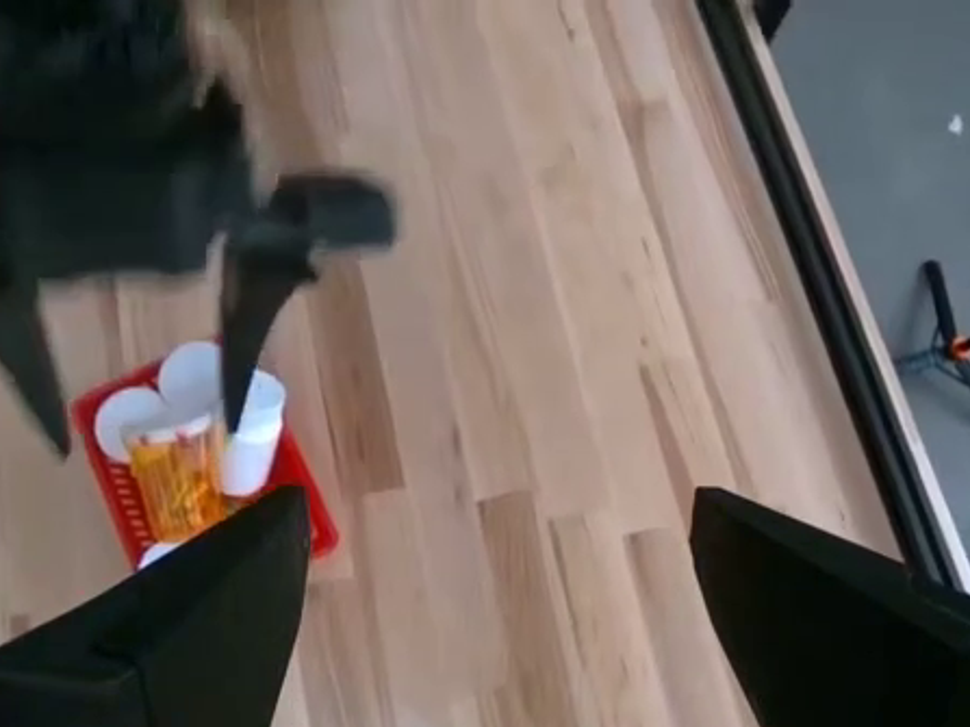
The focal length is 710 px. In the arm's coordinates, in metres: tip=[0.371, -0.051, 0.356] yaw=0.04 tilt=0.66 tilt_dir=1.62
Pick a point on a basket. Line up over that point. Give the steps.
Basket: at (107, 476)
Where the gripper would land: (465, 589)
Gap right in the image ≈ -0.220 m
Gap up in the image ≈ 0.065 m
Image right, in the arm's axes = (cos(yaw), sin(yaw)) = (cos(0.04), sin(0.04)) = (0.999, 0.040)
Image up, in the arm's axes = (-sin(yaw), cos(yaw)) = (-0.040, 0.999)
Move = gap right × image right + gap up × image up = -0.220 × (0.999, 0.040) + 0.065 × (-0.040, 0.999) = (-0.222, 0.056) m
Goal = tip + move = (0.371, -0.051) + (-0.222, 0.056) = (0.149, 0.005) m
Length of the move = √((-0.222)² + 0.056²) = 0.229 m
Lined up before moving (within 0.02 m)? 0.229 ≥ 0.02, so no
